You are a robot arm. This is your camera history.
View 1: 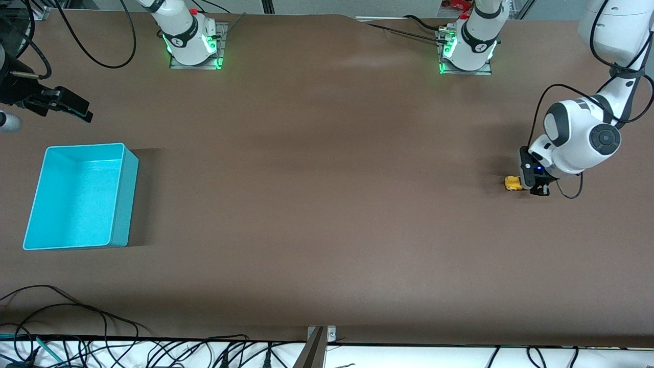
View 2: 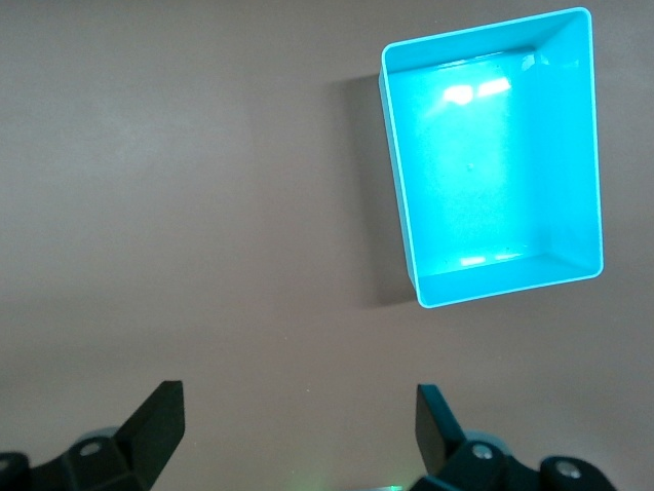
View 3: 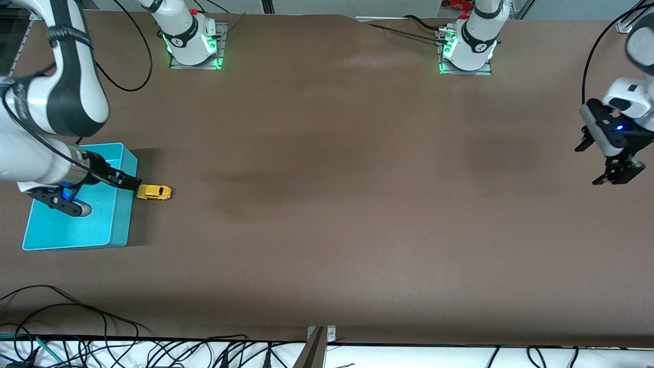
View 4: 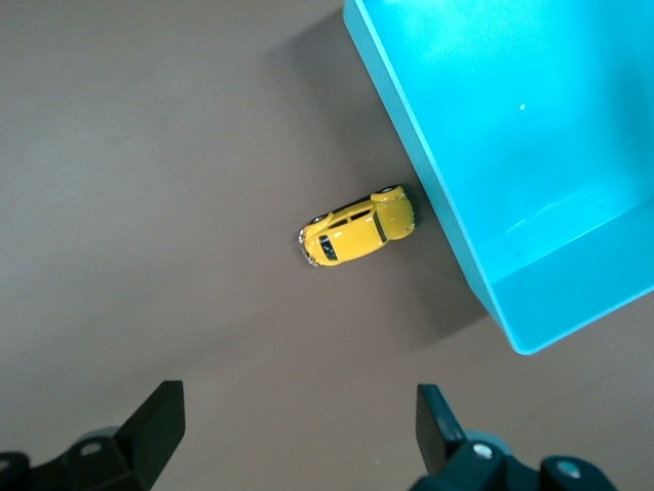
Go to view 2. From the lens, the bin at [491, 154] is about 22.7 inches away.
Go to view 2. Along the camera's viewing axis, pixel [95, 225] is 23.2 inches out.
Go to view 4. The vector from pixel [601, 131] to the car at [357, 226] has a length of 10.1 inches.
